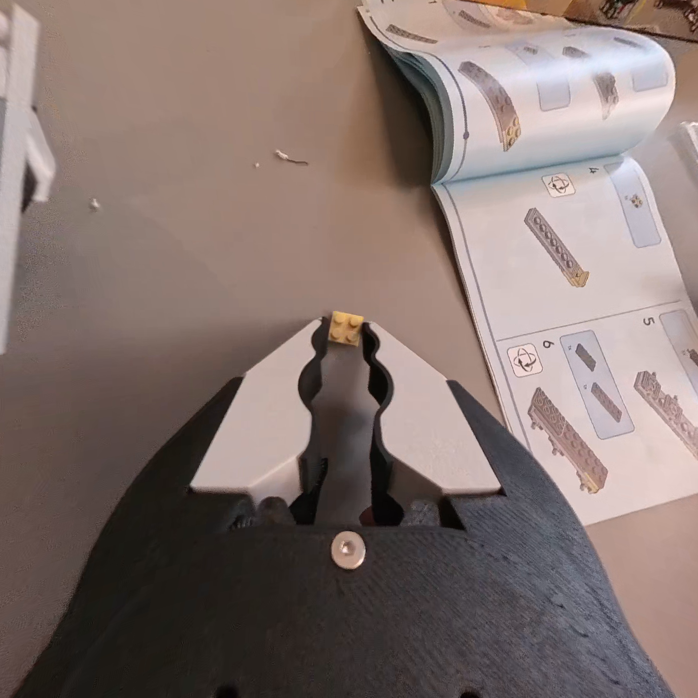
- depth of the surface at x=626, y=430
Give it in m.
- 0.152 m
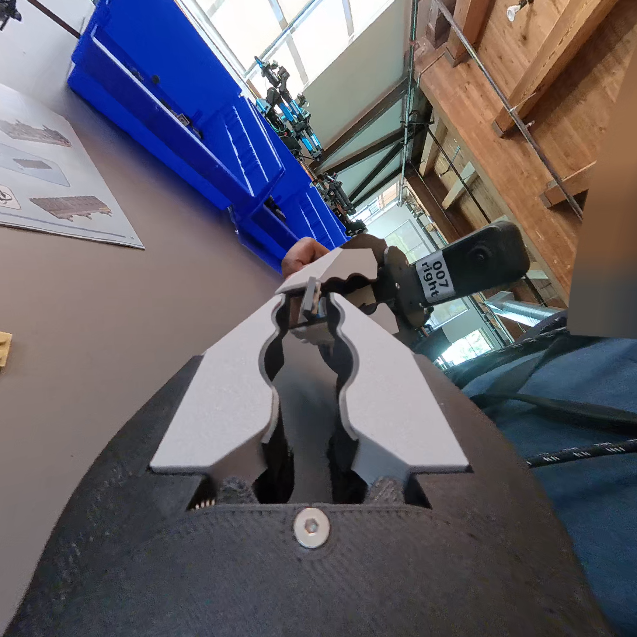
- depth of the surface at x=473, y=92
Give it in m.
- 4.419 m
